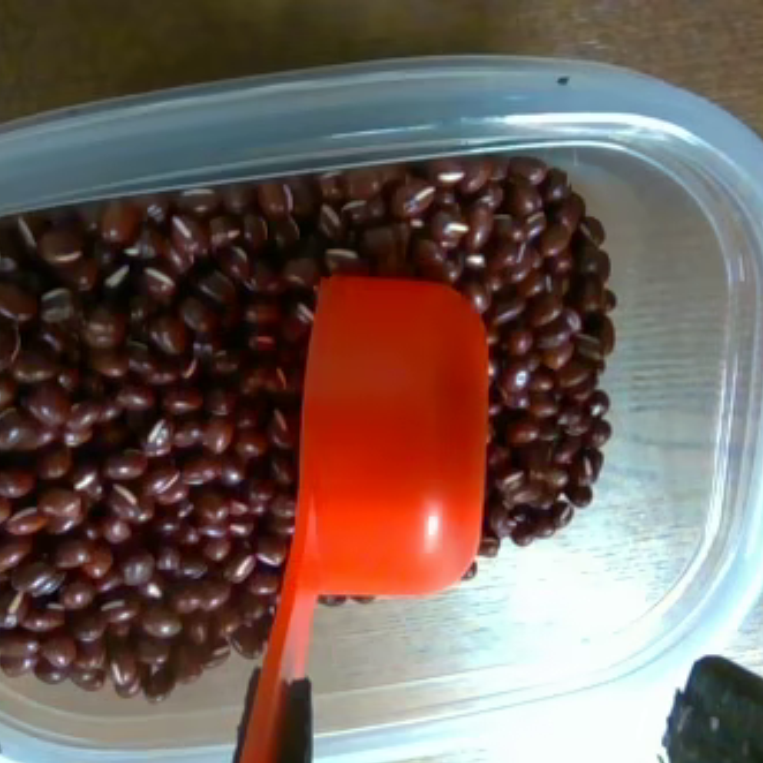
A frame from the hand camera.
> Keeping the orange scoop seen at (390, 427) where it is, which way must the red-brown beans seen at (81, 393) be moved to reach it, right or left?
A) left B) right
B)
> Down or up in the image: which way moves the gripper toward the red-brown beans seen at (81, 393)?
A) down B) up
B)
